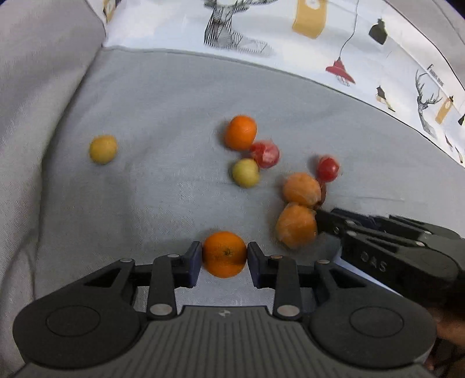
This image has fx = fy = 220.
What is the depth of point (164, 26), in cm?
27.8
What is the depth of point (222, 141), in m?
0.230
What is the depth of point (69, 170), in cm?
17.7
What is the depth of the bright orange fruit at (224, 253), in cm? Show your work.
Actual size ~ 3.4 cm
Edge pixels: (224, 231), (224, 278)
Apparent size = 278 - 231 = 47 px
Depth = focal length * actual size / apparent size = 220 * 3.4 / 47 = 15.9 cm
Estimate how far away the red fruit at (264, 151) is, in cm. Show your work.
Actual size ~ 3.0 cm
Edge pixels: (256, 141), (274, 165)
Apparent size = sqrt((274 - 256)**2 + (165 - 141)**2) = 30 px
Depth = focal length * actual size / apparent size = 220 * 3.0 / 30 = 22.0 cm
